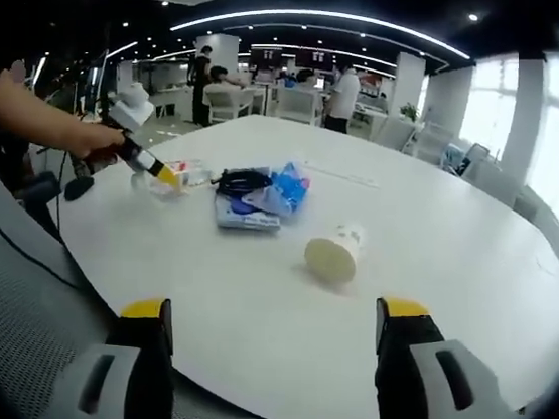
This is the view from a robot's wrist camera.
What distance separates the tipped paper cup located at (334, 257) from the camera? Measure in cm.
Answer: That's 26.6cm.
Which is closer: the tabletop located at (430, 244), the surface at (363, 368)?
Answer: It looks like the surface at (363, 368) is nearer.
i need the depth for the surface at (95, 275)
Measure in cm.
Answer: Looks like 21.4cm.
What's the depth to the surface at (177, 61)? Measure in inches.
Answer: 179.2in, roughly.
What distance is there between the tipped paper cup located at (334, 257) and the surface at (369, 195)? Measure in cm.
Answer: Somewhere around 31.0cm.
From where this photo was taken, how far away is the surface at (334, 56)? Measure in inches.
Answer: 102.6in, roughly.
